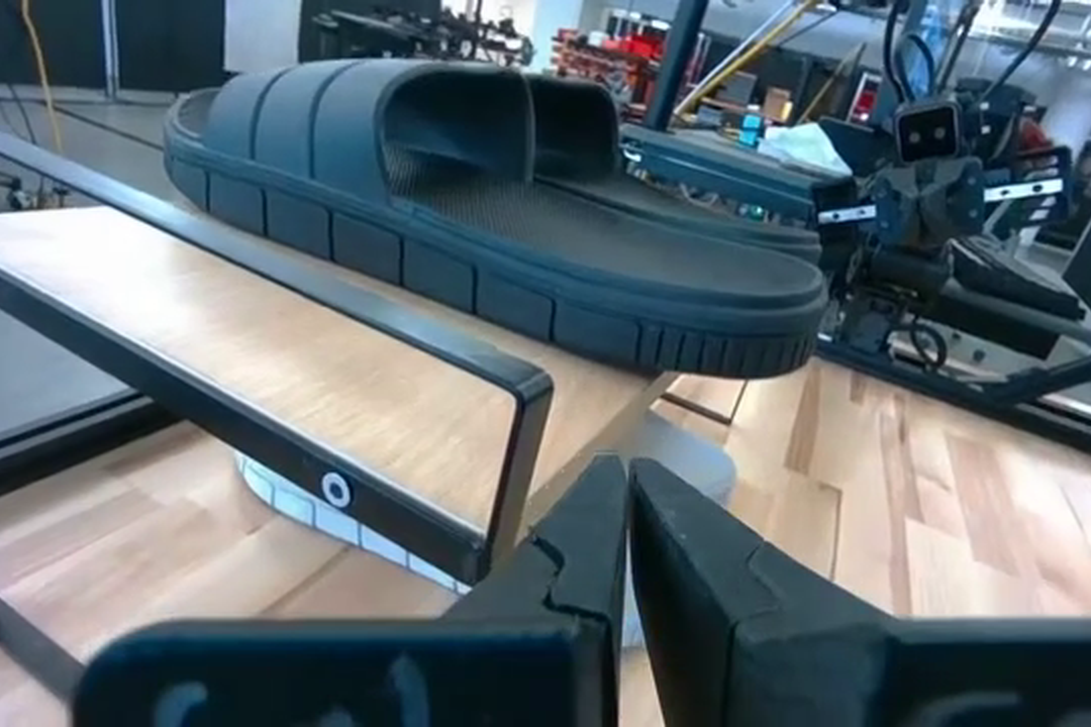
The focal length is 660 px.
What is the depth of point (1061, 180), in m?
0.47
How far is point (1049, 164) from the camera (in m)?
0.48
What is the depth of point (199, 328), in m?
0.16
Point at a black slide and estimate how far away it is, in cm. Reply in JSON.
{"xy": [356, 158], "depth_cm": 20.7}
